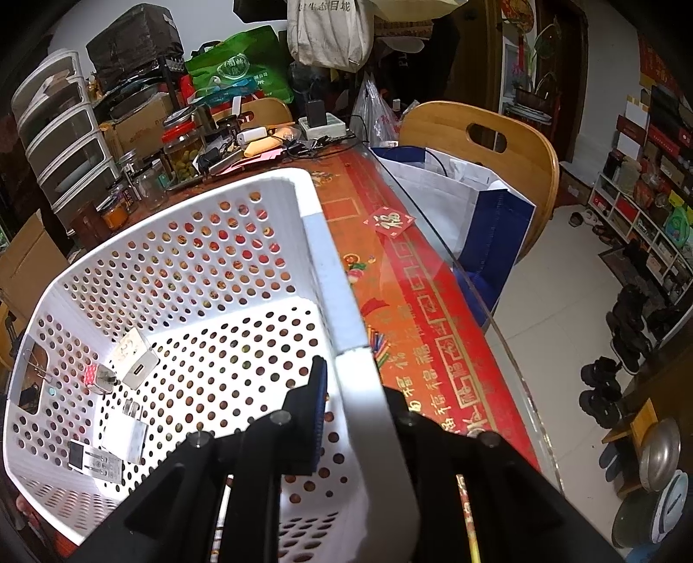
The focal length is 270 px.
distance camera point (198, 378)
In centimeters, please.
22.0 centimeters

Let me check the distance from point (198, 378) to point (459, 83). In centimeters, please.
239.7 centimeters

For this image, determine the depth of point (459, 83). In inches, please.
56.8 inches

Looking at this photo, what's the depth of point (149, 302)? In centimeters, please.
23.0 centimeters

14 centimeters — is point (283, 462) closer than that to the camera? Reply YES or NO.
YES

